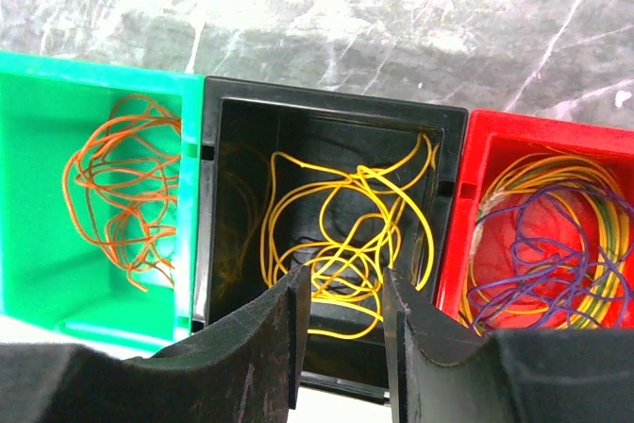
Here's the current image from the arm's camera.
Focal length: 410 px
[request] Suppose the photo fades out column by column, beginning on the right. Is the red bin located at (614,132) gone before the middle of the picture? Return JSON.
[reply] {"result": "yes"}
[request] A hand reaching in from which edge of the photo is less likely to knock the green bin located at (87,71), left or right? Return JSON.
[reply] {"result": "right"}
